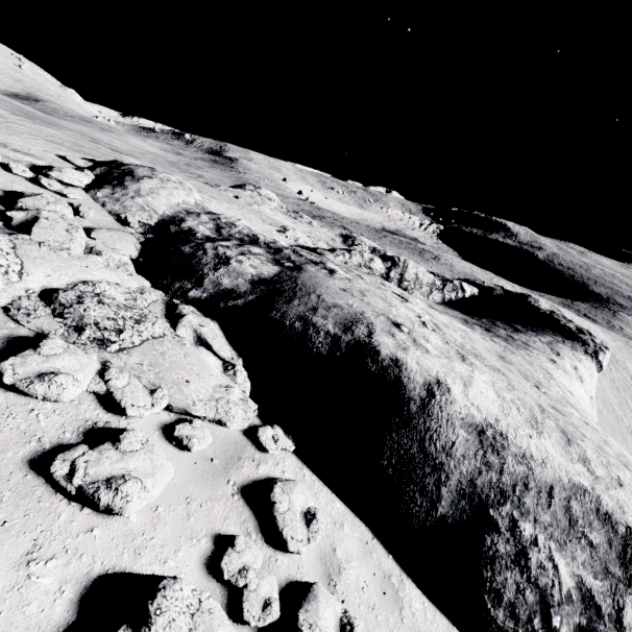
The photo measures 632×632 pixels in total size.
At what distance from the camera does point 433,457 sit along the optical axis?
19.2ft

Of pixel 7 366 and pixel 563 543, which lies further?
pixel 563 543

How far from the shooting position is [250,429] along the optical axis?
5734 mm

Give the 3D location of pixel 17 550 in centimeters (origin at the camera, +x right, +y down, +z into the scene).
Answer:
(-255, 200, 284)

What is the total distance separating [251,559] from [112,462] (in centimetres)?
193

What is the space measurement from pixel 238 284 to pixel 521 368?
9.66 meters

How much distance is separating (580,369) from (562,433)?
10.9m

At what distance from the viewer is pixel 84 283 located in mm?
5670

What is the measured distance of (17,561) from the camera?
2.79 metres

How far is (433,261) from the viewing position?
48.2 metres

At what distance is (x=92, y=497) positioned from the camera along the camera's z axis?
333 cm

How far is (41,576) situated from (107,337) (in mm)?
2978

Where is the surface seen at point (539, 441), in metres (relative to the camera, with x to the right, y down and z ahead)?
(4.35, 2.44, 6.46)

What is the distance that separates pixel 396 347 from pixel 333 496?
9.75ft

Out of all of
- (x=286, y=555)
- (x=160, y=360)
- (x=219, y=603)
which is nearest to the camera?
(x=219, y=603)

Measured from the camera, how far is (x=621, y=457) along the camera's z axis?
777 cm

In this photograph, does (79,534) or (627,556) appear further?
(627,556)

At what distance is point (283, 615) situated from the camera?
3.67 meters

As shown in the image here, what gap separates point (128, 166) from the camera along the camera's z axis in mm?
11430

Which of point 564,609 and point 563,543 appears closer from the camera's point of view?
point 564,609

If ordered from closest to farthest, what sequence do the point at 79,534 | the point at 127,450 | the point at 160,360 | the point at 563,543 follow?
the point at 79,534, the point at 127,450, the point at 160,360, the point at 563,543

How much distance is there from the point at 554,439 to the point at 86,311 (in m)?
8.84

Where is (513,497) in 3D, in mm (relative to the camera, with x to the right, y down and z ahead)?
(3455, 3181, 5800)
